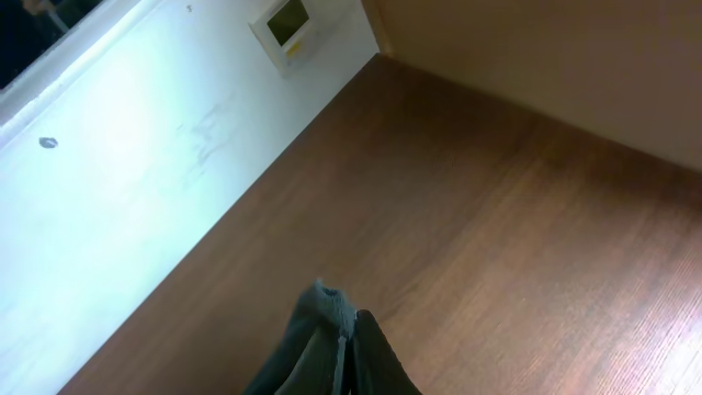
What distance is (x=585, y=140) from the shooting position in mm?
578

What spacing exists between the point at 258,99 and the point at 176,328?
465 millimetres

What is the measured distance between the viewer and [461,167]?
630 millimetres

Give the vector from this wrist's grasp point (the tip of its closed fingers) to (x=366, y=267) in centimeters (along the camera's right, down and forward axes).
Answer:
(3.2, 8.5, 50.8)

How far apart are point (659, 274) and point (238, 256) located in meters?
0.669

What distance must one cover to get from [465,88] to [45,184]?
732mm

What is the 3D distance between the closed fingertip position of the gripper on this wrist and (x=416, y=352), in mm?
473

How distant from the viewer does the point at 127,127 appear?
550mm

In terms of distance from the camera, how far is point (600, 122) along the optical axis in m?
0.562

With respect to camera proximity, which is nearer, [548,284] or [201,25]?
[548,284]

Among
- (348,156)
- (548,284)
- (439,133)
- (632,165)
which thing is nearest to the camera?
(548,284)

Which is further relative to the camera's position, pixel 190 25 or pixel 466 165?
pixel 466 165

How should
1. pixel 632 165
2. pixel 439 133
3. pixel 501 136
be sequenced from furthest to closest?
pixel 439 133 > pixel 501 136 > pixel 632 165

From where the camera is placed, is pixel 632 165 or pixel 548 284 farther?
pixel 632 165

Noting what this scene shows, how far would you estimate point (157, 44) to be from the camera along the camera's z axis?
52.3 centimetres

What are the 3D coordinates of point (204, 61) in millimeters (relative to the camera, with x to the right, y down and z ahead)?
(-235, -220, 581)

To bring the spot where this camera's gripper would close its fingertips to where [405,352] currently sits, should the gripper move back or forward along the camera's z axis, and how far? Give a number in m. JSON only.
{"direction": "forward", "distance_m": 0.425}

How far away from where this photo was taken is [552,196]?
55.4 centimetres

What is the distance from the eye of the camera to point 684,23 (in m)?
0.397

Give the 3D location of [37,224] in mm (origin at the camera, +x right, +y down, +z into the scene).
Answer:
(-467, 42, 531)

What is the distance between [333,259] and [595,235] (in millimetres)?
403

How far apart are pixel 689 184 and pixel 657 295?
0.174 m

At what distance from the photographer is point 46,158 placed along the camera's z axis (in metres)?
0.497

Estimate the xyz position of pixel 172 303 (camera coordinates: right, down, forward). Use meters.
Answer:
(-0.348, 0.213, 0.703)

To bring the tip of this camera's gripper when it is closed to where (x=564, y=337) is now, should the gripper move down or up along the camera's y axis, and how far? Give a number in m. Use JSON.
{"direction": "down", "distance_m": 0.151}

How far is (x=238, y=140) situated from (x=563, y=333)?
625mm

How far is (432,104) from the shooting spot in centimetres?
71.7
